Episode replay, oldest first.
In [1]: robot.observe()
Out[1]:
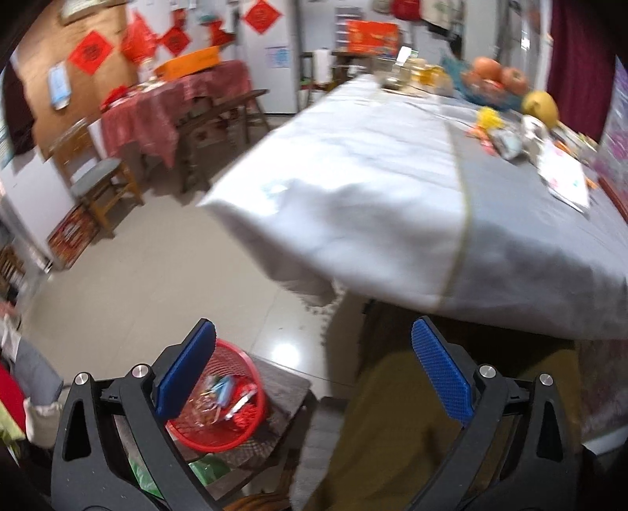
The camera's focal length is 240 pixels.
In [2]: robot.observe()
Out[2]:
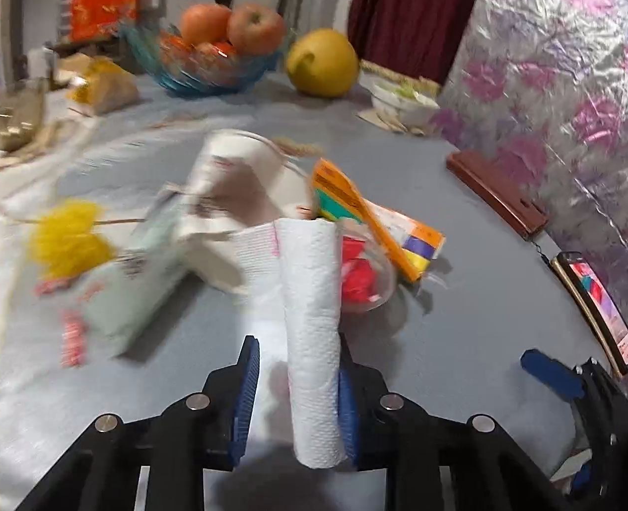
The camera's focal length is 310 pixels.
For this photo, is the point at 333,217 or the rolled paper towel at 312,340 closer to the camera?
the rolled paper towel at 312,340
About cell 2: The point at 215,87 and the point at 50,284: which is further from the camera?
the point at 215,87
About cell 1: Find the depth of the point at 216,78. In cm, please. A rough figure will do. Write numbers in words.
one hundred eighteen centimetres
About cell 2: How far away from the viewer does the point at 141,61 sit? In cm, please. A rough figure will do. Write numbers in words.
thirty-five centimetres
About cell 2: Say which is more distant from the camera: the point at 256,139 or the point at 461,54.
the point at 461,54
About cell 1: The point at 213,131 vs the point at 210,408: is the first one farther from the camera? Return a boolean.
true
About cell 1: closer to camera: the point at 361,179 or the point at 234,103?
the point at 361,179
